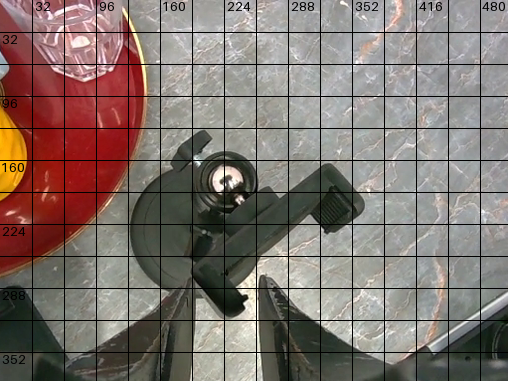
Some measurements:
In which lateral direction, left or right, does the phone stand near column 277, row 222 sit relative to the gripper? Right
